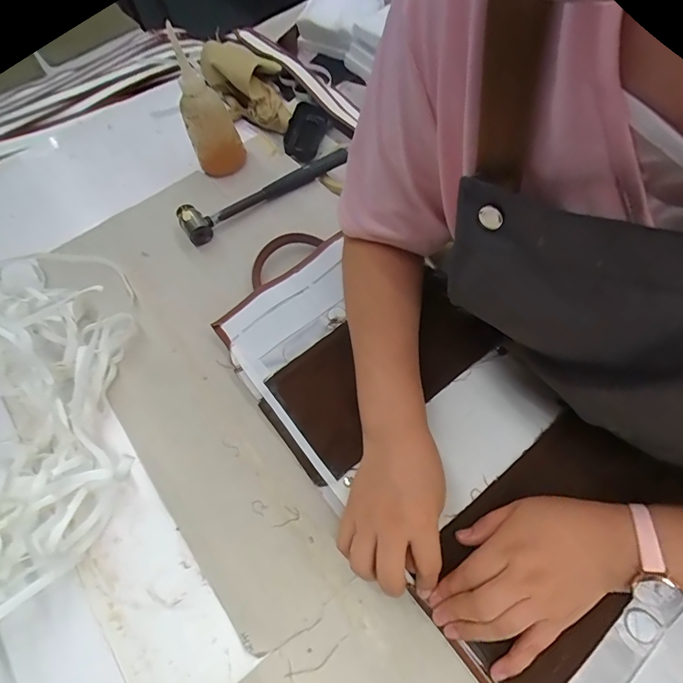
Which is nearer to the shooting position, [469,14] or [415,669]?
[469,14]

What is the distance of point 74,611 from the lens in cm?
35.1

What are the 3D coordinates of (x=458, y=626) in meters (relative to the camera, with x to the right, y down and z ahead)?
(0.088, 0.214, 0.314)

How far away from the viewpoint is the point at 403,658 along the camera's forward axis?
12.53 inches

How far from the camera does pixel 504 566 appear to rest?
12.05 inches

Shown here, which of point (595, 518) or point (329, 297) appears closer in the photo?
point (595, 518)

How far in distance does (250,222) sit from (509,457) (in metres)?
0.412

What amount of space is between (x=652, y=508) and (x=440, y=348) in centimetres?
21.0

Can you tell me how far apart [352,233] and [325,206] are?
0.231m

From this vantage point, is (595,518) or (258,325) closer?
(595,518)

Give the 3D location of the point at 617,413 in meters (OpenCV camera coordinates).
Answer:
(0.177, 0.046, 0.268)

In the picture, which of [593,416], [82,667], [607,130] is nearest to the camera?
[607,130]

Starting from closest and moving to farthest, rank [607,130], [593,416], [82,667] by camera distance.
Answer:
[607,130], [593,416], [82,667]

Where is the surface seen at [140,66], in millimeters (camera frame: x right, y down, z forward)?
(-329, -450, 683)

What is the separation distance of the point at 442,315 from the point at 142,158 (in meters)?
0.670

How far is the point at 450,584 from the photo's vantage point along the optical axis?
0.322 meters

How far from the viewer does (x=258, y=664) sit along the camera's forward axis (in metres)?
0.324

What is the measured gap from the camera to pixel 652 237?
17.2 centimetres

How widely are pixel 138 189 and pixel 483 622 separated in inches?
37.70

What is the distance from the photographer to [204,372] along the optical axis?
1.471ft

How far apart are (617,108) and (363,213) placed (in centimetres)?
20.3

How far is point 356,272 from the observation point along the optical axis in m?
0.406

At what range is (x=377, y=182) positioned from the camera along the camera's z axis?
0.335 m
